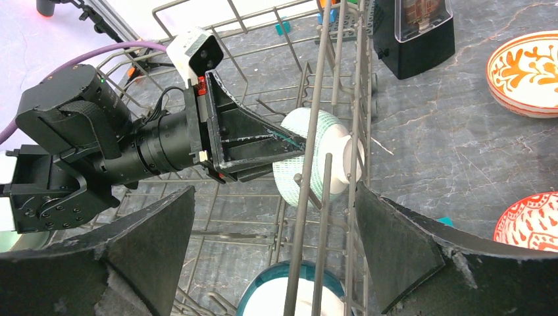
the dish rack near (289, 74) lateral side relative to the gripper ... Right
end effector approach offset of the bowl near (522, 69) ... 23.1 centimetres
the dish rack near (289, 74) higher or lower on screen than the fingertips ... Higher
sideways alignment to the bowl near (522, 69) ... Right 31.0 centimetres
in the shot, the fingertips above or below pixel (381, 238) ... Above
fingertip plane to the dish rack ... 39.6 centimetres
